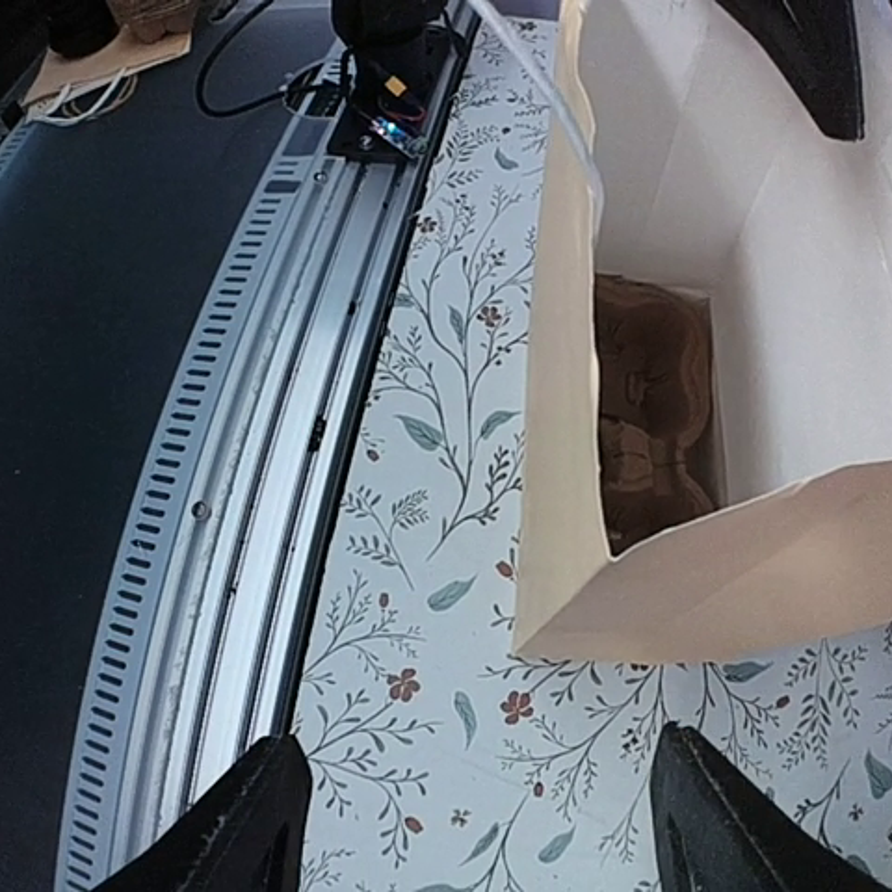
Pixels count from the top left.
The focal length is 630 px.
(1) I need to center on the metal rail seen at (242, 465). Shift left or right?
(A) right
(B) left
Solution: (B) left
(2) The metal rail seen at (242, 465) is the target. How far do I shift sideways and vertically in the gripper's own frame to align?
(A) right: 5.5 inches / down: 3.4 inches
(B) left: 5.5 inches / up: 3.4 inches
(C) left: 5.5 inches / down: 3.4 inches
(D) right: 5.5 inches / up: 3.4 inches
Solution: (C) left: 5.5 inches / down: 3.4 inches
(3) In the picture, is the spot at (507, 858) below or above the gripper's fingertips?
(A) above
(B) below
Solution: (B) below
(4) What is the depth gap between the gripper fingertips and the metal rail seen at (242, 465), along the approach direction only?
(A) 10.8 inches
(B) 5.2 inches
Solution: (A) 10.8 inches
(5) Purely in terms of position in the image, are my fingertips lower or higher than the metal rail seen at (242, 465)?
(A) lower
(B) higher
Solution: (A) lower
